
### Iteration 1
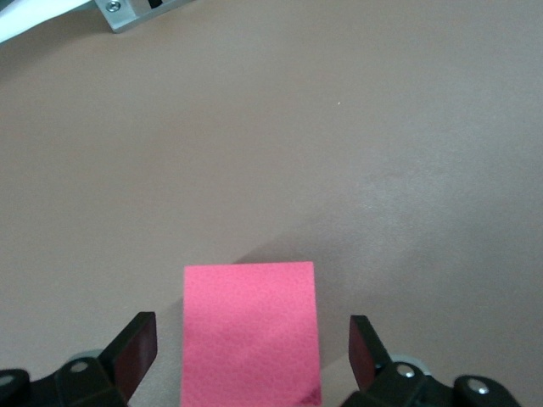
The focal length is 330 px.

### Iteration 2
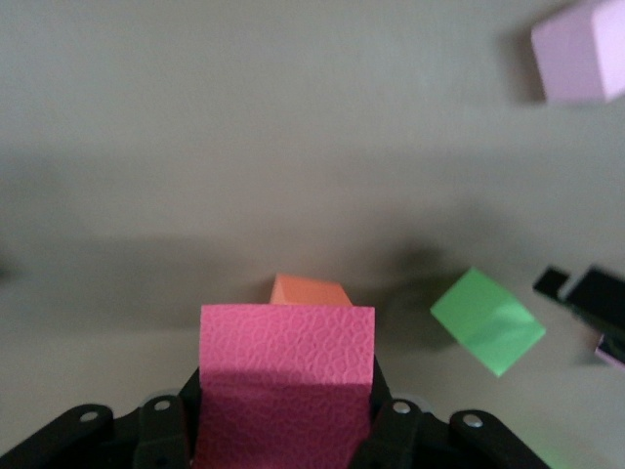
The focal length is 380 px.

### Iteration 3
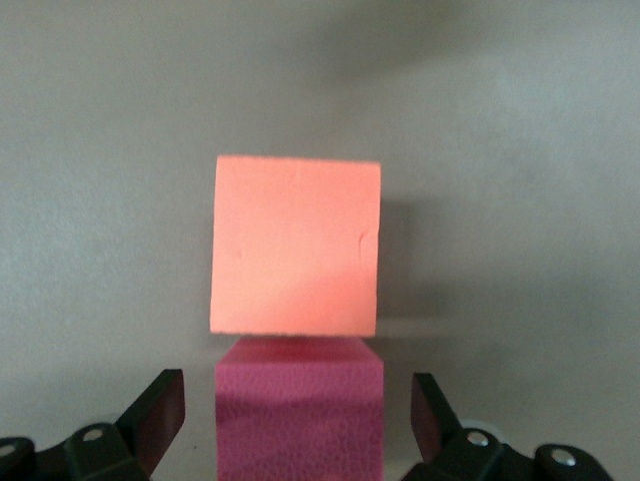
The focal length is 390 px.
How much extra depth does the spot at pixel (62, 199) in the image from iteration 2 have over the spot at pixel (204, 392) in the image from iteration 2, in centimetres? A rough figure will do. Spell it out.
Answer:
seventeen centimetres
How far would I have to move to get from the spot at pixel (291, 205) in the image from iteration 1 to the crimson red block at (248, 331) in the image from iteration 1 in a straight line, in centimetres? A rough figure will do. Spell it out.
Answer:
ten centimetres
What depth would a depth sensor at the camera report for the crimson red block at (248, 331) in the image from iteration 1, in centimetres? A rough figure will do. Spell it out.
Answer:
fourteen centimetres
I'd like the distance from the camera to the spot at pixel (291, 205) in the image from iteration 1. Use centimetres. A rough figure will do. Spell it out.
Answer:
twenty-two centimetres
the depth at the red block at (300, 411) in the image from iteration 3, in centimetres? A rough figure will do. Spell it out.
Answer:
twelve centimetres
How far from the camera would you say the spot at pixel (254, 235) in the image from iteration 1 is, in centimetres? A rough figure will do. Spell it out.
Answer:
twenty-one centimetres
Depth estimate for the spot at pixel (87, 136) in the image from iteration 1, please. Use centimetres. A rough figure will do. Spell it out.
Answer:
twenty-four centimetres
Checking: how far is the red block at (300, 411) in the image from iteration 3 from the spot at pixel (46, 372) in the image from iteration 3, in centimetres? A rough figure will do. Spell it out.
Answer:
fourteen centimetres
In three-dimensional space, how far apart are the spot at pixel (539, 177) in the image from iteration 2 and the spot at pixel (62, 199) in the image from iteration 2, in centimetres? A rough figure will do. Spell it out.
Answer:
forty-one centimetres
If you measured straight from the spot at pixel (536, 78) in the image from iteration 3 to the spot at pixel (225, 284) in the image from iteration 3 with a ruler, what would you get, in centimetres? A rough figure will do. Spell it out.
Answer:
nineteen centimetres
